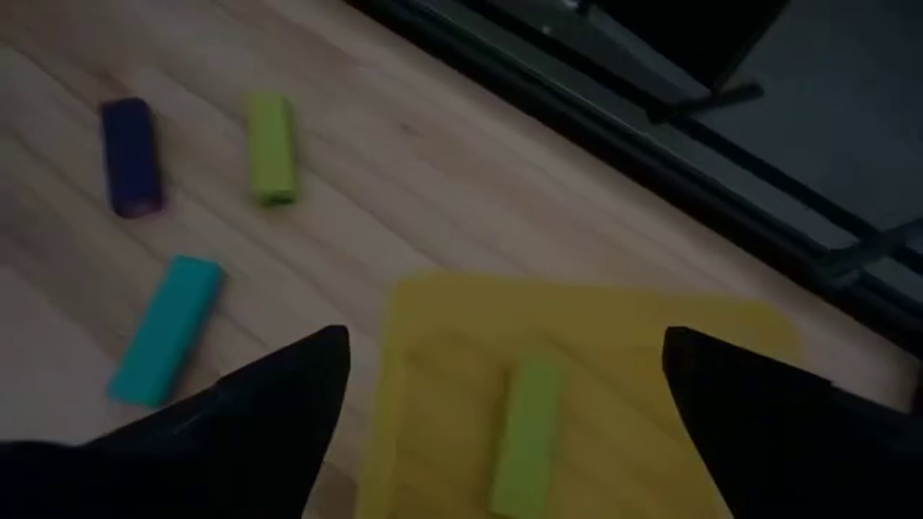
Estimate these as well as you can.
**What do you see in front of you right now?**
I see a wooden surface with several small coloured blocks and a yellow, tray-like area between my dark gripper fingers, with a dark metal frame at the upper right.

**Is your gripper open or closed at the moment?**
It's open.

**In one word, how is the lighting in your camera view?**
Dim

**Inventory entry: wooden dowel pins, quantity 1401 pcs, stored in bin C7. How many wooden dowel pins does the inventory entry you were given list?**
The entry lists 1401 pcs of wooden dowel pins.

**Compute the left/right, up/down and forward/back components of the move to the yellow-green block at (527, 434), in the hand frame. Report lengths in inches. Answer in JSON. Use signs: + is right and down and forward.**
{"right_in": 0.8, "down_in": 4.0, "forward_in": 3.4}

